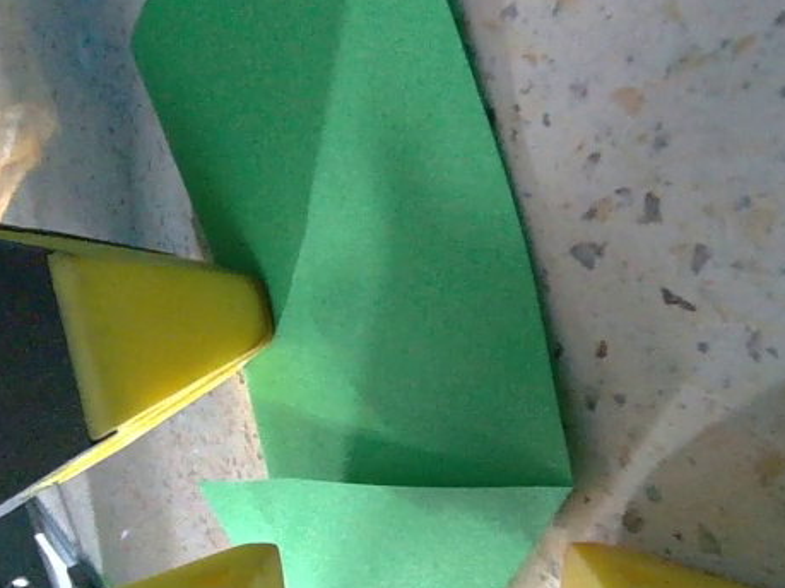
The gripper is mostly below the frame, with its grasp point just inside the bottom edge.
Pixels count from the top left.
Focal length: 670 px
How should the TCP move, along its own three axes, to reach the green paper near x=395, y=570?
left 0.004 meters / down 0.024 meters / forward 0.025 meters
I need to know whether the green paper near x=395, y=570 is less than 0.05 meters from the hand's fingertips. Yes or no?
yes
